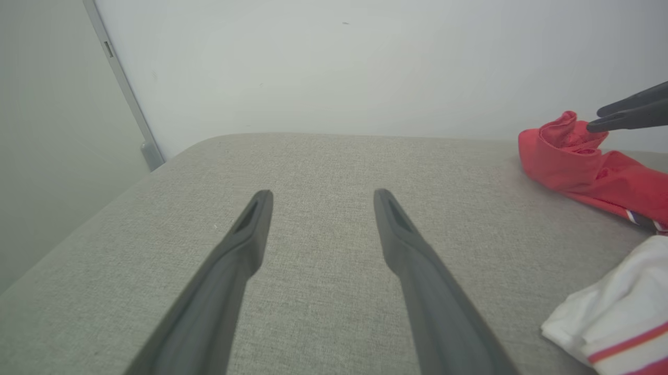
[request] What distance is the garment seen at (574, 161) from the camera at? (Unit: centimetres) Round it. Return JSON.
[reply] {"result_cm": 23}
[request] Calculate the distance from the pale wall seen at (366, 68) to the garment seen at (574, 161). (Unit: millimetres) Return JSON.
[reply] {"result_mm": 427}
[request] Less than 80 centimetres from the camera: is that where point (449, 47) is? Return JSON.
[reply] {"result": true}
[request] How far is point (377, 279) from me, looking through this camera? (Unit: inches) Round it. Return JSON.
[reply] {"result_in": 8}
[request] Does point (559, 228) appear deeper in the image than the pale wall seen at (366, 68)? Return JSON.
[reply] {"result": false}
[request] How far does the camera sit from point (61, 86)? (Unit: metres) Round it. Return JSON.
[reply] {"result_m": 0.54}
